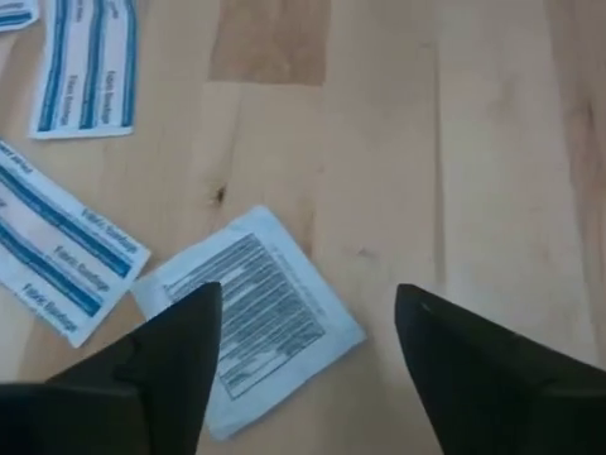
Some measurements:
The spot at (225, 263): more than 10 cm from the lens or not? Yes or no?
yes

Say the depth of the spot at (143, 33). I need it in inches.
About 6.4 in.

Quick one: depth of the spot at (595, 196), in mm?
I'd say 141 mm.

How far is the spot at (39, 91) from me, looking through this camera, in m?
Its depth is about 0.152 m.

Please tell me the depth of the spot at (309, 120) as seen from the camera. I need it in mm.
I'd estimate 149 mm.

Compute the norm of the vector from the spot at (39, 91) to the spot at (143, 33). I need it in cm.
About 4.7 cm.

